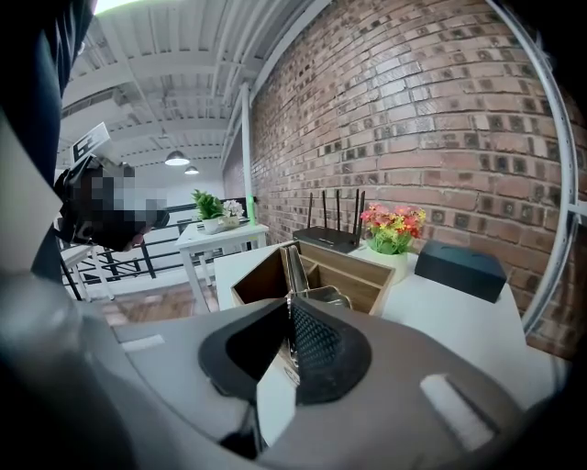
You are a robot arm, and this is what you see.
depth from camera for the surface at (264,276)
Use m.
0.245 metres.
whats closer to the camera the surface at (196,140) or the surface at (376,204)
The surface at (376,204).
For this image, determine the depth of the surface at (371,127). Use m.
0.435 metres.
